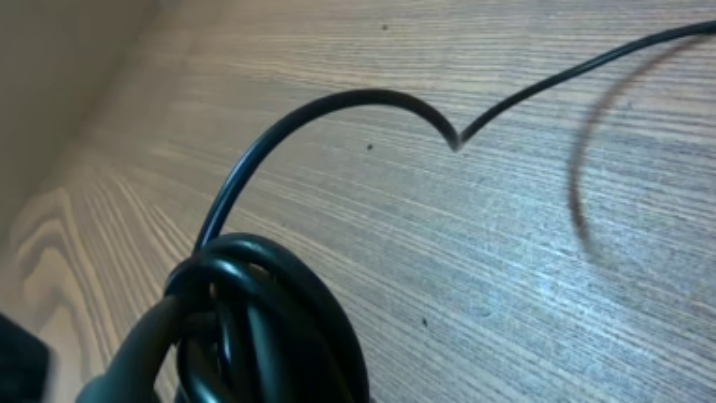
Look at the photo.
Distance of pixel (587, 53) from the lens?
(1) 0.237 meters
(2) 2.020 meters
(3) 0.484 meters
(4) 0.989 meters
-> 1
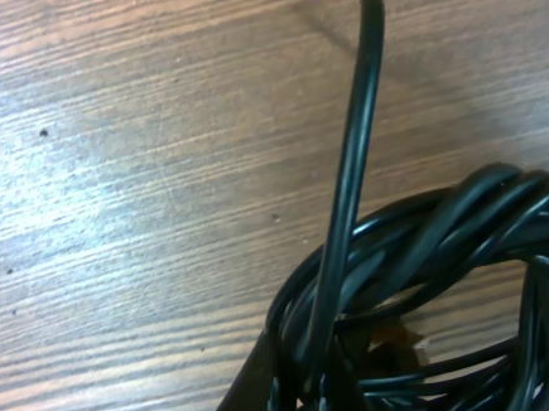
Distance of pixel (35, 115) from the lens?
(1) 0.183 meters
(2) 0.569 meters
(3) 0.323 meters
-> 1
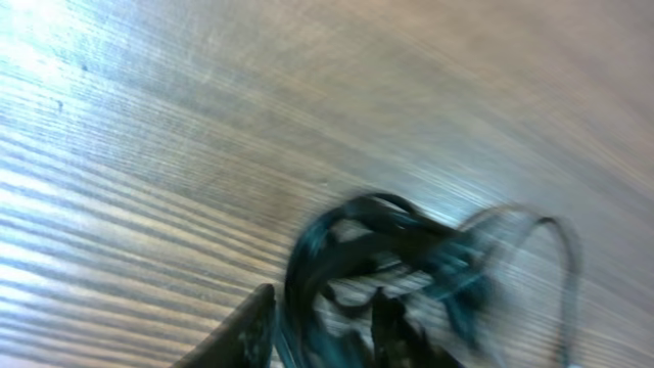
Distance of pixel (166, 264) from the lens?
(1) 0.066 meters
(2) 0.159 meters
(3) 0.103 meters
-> 2
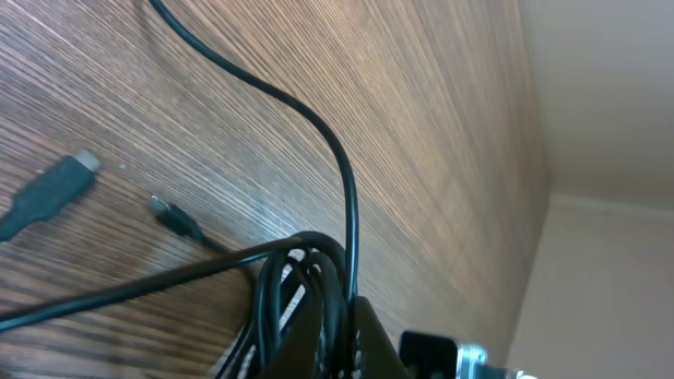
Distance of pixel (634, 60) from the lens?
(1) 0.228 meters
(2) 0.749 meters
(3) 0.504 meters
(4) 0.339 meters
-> 3
